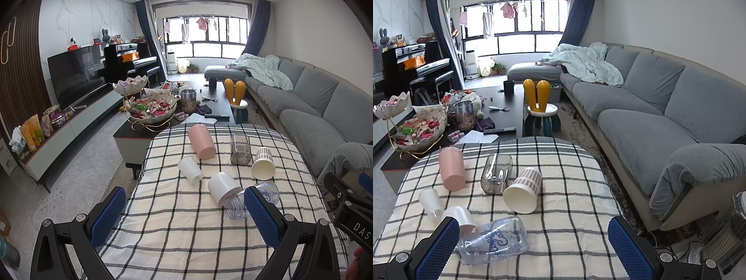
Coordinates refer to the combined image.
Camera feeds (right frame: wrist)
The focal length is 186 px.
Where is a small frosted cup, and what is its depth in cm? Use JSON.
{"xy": [431, 203], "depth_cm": 35.9}
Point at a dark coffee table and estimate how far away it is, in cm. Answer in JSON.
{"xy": [511, 118], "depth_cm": 99.9}
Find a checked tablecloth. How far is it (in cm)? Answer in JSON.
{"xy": [546, 260], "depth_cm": 30.6}
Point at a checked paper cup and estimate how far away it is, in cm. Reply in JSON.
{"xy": [523, 189], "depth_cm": 36.0}
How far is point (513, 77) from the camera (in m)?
2.35
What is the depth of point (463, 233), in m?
0.29
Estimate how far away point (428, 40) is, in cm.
232.0
